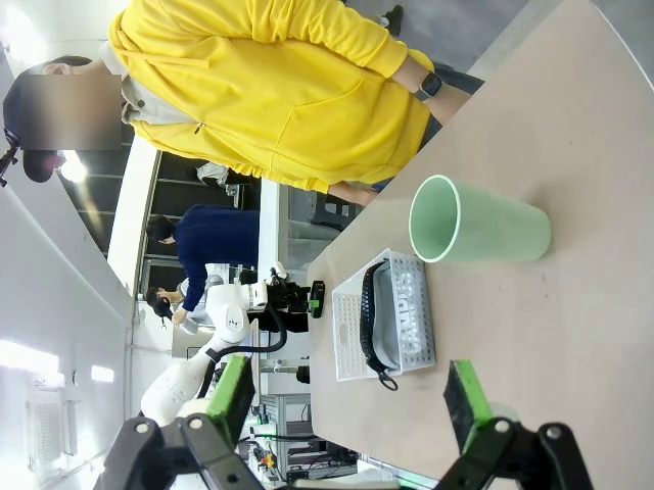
I'd like the distance from the camera to the point at <289, 475>. Answer: approximately 212 cm
Please report the distance between the lens and the point at <293, 460>. Answer: approximately 223 cm
depth check: the point at <491, 98> beyond the point at <275, 260>? Answer: no
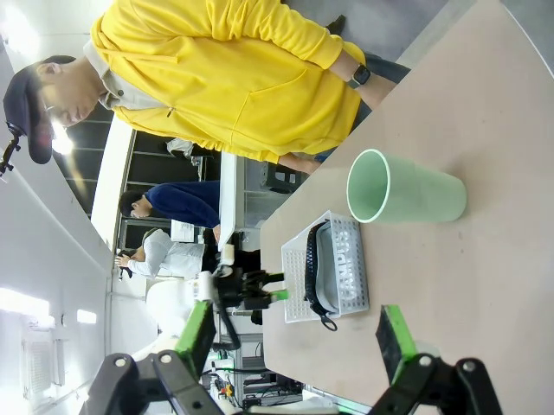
I'd like the distance from the camera to the point at <132, 400>. Answer: approximately 8 cm
Please report the distance between the lens and the point at <27, 217>. Answer: approximately 222 cm
depth check: the point at <230, 79> beyond the point at <546, 153>? Answer: yes
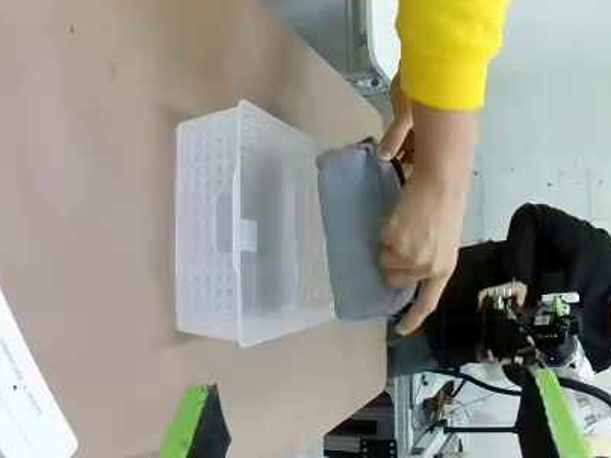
I'd like the distance from the camera to the point at <64, 186>. Answer: approximately 37 cm
Please report the distance between the lens and the point at <230, 280>. Answer: approximately 46 cm
depth check: the point at <451, 207> beyond the point at <310, 259>? Answer: no
